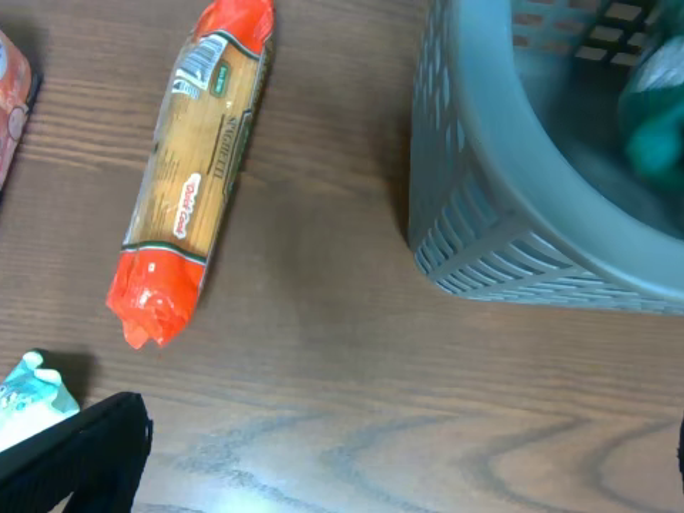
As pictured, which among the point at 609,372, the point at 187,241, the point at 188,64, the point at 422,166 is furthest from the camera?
the point at 609,372

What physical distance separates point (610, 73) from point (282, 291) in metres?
0.360

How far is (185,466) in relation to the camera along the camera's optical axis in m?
0.344

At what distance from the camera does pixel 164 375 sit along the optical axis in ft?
1.173

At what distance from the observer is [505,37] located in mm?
123

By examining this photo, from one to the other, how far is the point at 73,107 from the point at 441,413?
1.306ft

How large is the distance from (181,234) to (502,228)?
0.752 feet

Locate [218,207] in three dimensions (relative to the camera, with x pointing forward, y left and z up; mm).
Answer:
(355, 92, 37)

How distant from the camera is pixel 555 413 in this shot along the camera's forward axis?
37.6 cm

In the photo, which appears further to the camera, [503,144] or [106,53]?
[106,53]

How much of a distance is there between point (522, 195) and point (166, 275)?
256 mm

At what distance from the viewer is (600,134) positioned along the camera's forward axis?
1.324 ft

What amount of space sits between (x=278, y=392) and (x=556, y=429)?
0.757ft

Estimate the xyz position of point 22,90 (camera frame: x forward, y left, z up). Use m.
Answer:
(0.376, 0.250, 0.130)

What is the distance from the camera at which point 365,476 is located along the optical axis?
0.352 meters

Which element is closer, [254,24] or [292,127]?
[254,24]

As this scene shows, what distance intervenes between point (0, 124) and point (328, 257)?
0.863 feet

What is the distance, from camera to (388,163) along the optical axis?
41.6cm

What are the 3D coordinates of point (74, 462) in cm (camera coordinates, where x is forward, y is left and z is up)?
(7.9, 4.4, -3.4)

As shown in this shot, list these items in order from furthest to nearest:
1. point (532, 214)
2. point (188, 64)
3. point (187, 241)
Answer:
point (188, 64)
point (187, 241)
point (532, 214)

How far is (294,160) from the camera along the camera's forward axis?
40.9cm

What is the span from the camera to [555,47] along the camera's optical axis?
395 millimetres

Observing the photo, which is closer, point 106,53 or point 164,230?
point 164,230
